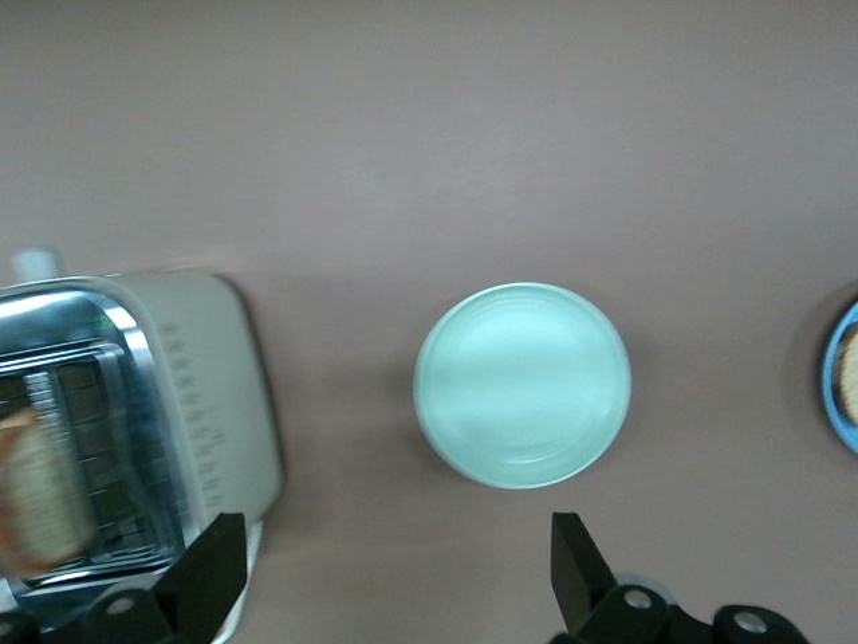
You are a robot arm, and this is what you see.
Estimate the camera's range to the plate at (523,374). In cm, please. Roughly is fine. Maybe 51 centimetres.
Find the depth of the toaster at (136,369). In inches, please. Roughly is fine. Somewhere near 13 inches.
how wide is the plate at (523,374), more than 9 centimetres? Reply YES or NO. YES
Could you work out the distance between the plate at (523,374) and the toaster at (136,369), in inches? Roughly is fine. About 13 inches, straight-line.
